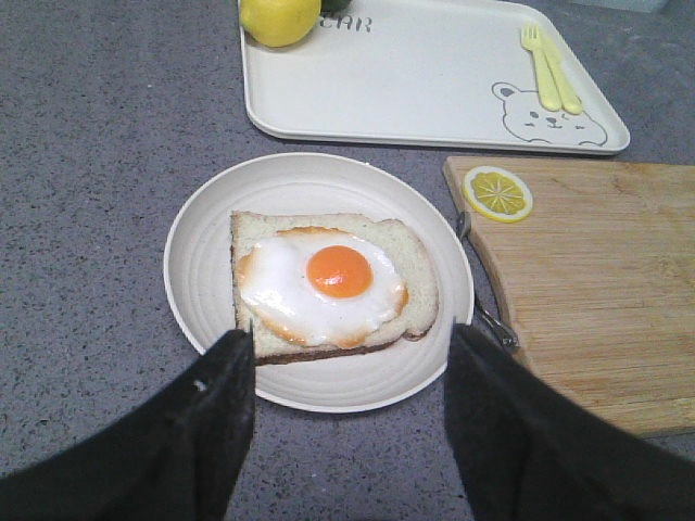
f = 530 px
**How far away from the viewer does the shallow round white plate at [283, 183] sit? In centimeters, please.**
39.7

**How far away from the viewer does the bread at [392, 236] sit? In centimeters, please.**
37.4

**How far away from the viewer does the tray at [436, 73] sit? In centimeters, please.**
55.2

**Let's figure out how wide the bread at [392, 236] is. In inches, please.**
5.3

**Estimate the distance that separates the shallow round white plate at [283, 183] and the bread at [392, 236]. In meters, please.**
0.091

